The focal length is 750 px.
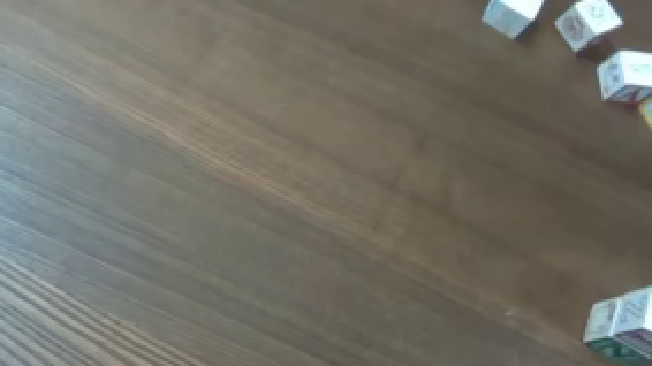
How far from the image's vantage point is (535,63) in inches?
24.98

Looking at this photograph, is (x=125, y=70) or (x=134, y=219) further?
(x=125, y=70)

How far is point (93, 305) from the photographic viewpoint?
452 millimetres

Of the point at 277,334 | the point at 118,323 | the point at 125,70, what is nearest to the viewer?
the point at 118,323

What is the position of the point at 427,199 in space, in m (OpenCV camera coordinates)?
(0.069, 0.011, 0.556)

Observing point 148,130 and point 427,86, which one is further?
point 427,86

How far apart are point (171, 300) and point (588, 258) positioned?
302mm

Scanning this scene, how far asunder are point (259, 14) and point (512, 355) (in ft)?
0.984

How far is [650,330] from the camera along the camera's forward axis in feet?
1.623

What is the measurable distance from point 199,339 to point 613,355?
11.15 inches

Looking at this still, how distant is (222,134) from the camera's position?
523mm

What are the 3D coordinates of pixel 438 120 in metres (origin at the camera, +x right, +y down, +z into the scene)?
(0.081, -0.047, 0.585)

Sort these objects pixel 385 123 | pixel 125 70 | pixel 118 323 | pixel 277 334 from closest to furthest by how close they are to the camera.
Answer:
1. pixel 118 323
2. pixel 277 334
3. pixel 125 70
4. pixel 385 123

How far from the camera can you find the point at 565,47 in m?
0.650

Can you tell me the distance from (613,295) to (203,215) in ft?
0.968

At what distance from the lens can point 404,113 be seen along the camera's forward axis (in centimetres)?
57.8

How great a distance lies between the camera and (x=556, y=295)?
558mm

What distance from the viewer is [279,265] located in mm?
501

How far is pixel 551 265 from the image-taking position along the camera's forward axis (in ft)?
1.861

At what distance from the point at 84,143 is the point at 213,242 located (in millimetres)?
110

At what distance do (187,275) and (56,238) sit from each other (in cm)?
8.8

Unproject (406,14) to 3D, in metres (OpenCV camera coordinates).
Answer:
(0.062, -0.135, 0.614)
